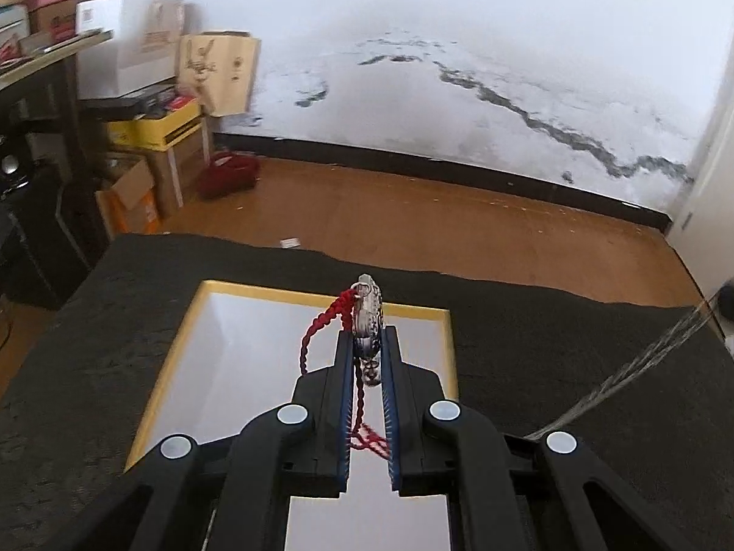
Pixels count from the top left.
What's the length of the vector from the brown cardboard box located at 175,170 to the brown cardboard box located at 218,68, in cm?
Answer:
44.5cm
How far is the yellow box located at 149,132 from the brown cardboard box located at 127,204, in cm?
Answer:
26.0cm
